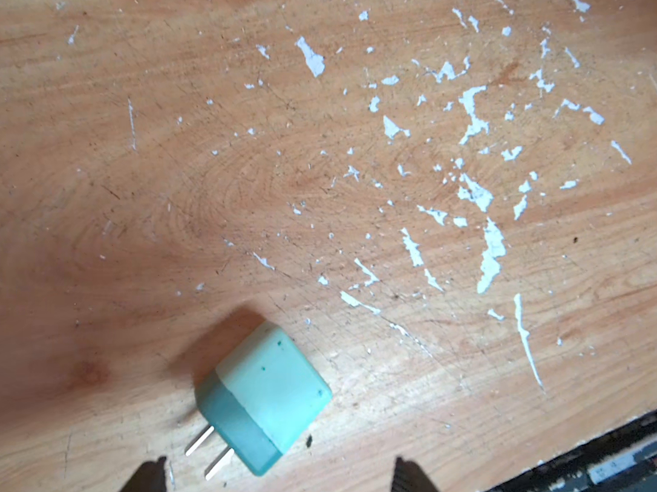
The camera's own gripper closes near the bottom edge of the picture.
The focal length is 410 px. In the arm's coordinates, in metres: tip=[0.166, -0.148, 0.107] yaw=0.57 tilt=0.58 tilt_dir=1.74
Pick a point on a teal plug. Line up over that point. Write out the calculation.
Teal plug: pixel (265, 393)
Spot straight below the gripper: (232, 395)
Gap right in the picture ~ 0.014 m
Gap up in the picture ~ 0.001 m
Picture right, in the arm's axes = (cos(yaw), sin(yaw)) = (cos(0.57), sin(0.57)) = (0.842, 0.540)
Picture up, in the arm's axes = (-sin(yaw), cos(yaw)) = (-0.540, 0.842)
Move = gap right * picture right + gap up * picture up = 0.014 * (0.842, 0.540) + 0.001 * (-0.540, 0.842) = (0.011, 0.008) m
Goal = tip + move = (0.166, -0.148) + (0.011, 0.008) = (0.177, -0.140) m
Length of the move = sqrt(0.011**2 + 0.008**2) = 0.014 m
Lined up before the move (within 0.02 m)? 0.014 < 0.02, so yes
